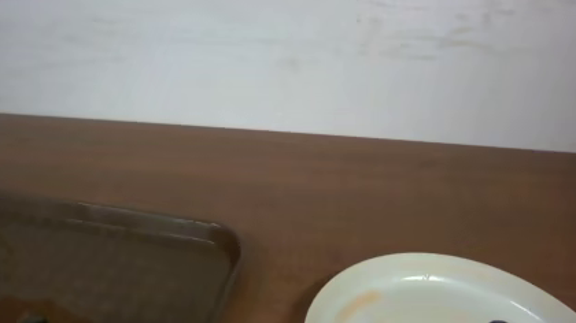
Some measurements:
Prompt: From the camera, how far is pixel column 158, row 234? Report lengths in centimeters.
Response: Estimated at 41.3 cm.

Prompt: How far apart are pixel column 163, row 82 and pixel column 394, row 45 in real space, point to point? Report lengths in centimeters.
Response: Close to 31.3 cm.

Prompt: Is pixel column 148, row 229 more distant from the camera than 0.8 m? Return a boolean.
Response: False

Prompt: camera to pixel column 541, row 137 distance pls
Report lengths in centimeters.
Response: About 59.2 cm.

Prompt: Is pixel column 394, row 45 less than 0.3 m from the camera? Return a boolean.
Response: False

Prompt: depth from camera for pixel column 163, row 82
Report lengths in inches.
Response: The camera is 24.5 in from pixel column 163, row 82.

